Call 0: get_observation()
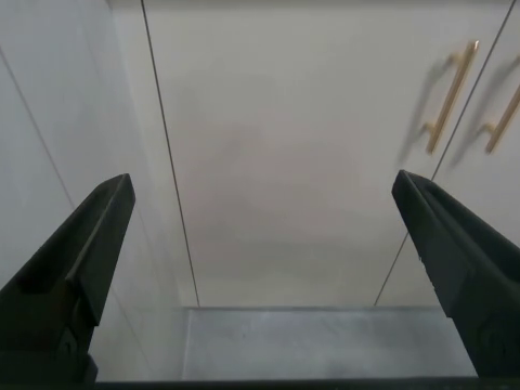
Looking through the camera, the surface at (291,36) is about 15 inches away.
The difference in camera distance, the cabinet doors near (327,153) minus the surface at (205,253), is -6 inches.
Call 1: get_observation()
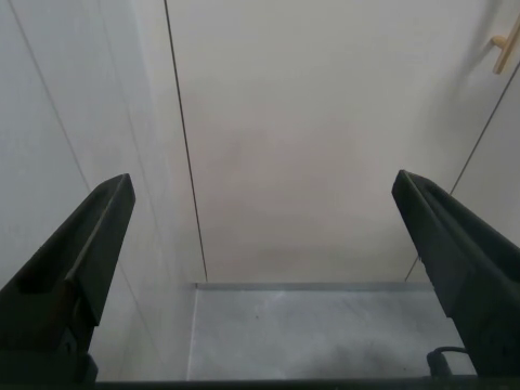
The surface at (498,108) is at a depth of 18 inches.
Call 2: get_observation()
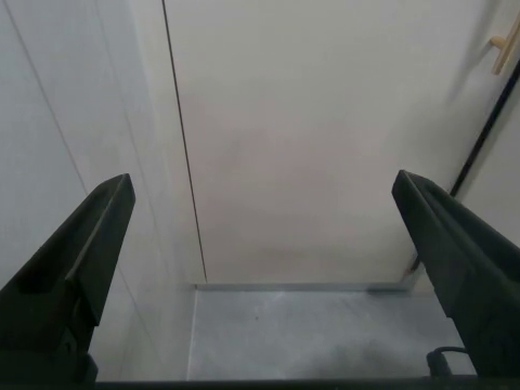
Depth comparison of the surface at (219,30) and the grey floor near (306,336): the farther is the grey floor near (306,336).
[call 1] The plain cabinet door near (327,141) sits 19 inches from the camera.
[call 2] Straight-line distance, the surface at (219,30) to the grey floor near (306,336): 24 inches.
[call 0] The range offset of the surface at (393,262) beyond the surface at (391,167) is 7 inches.
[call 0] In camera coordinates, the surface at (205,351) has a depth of 31 inches.
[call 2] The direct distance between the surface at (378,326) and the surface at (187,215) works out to 19 inches.
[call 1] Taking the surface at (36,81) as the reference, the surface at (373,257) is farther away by 20 inches.
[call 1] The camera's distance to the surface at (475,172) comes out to 21 inches.
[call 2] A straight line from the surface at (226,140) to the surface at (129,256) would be 8 inches long.
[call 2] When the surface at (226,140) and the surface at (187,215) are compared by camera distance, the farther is the surface at (187,215).
